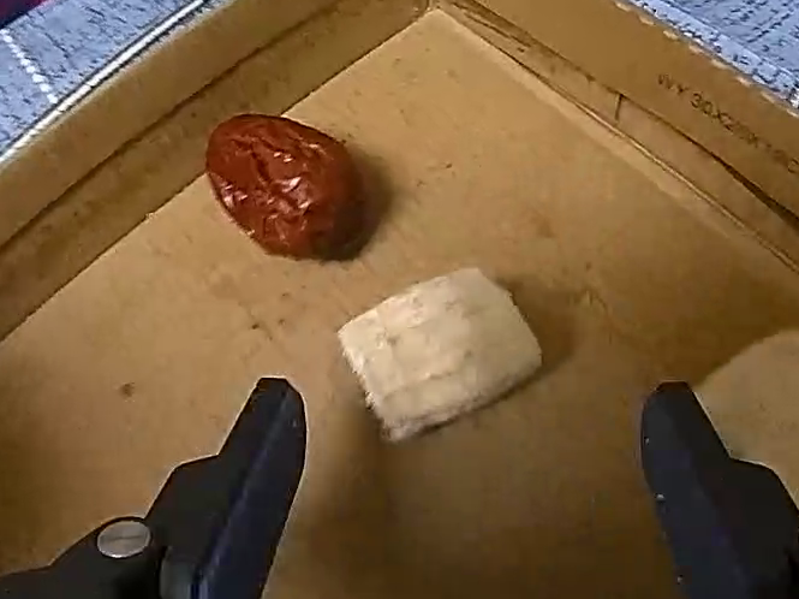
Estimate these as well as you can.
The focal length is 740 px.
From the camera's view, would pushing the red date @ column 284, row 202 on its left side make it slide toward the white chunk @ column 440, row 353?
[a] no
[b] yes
[b] yes
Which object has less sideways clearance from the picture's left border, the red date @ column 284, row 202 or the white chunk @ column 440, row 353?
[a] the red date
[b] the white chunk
[a] the red date
